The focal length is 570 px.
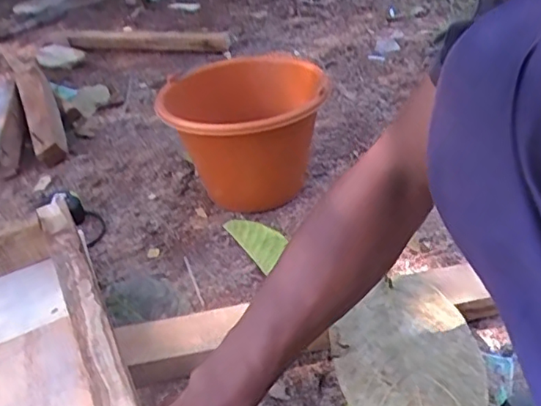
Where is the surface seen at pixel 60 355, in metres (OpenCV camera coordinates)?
(-0.233, 0.169, 0.628)

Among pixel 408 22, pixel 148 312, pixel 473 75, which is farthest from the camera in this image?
pixel 408 22

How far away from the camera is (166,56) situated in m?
1.428

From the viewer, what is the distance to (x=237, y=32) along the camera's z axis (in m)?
1.518

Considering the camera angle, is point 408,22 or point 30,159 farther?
point 408,22

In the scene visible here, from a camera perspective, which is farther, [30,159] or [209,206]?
[30,159]

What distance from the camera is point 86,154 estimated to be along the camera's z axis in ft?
3.571

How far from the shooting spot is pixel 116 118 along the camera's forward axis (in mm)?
1200

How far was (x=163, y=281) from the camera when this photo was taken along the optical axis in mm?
766

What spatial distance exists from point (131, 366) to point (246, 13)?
1.283 meters

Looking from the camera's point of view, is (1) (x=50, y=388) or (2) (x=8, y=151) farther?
(2) (x=8, y=151)

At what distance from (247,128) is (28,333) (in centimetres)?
36.1

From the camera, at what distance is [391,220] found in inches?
18.23

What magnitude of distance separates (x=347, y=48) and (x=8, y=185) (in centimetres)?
81.0

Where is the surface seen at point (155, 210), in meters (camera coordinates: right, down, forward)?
(-0.185, 0.012, 0.913)

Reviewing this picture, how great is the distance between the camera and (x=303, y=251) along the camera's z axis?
18.41 inches

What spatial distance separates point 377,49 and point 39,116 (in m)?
0.761

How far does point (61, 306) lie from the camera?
0.678 metres

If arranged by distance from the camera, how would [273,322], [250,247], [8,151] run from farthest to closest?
[8,151], [250,247], [273,322]

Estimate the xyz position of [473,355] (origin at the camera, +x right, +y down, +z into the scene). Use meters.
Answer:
(0.198, 0.149, 0.554)

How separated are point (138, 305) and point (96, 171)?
0.386 m

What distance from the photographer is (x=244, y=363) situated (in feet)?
1.447

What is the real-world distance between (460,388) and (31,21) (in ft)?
6.071
